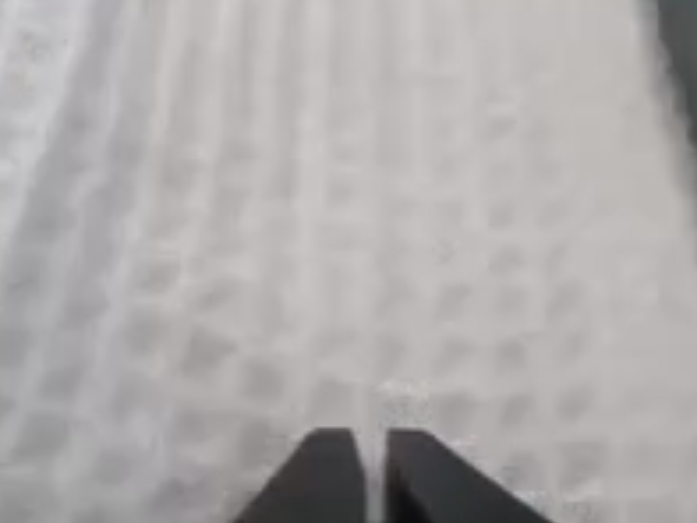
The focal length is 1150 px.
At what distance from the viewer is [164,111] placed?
14.3 centimetres

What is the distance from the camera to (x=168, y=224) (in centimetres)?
13.2

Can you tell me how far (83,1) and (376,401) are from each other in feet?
0.223

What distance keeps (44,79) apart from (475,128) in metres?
0.059

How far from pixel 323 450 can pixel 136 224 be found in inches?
1.69

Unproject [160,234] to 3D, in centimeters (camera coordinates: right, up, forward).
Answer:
(-2.2, 0.3, 13.0)

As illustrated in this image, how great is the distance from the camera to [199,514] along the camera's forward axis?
11.1 cm

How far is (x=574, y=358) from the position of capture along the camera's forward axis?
5.44 inches

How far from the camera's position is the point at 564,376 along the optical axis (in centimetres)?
13.6

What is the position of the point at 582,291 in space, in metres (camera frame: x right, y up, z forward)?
(0.029, -0.004, 0.147)

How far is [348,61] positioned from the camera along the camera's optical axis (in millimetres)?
161

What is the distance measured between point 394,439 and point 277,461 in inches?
0.67

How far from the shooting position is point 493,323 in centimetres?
13.7

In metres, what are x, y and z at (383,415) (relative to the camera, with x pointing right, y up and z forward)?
(0.004, -0.016, 0.123)

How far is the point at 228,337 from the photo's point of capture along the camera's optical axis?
0.124m

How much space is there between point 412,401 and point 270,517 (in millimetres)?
44

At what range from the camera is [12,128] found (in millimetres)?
133
